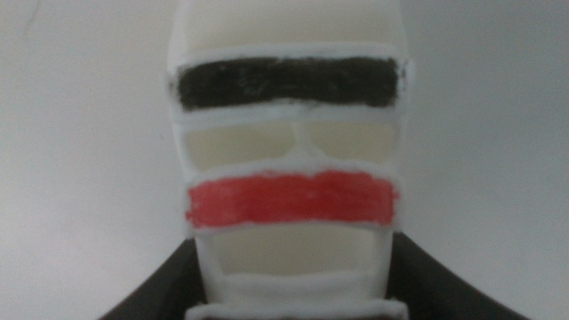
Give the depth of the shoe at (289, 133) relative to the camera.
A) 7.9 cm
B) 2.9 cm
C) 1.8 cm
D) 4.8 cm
A
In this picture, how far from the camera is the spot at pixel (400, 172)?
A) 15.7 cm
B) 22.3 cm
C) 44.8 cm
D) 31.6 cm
A
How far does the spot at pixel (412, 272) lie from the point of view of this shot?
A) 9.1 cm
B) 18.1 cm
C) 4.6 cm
A
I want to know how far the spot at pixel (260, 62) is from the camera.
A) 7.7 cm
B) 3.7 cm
A
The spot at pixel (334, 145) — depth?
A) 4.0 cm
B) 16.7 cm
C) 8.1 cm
C
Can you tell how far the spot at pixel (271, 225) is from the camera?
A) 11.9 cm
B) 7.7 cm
B
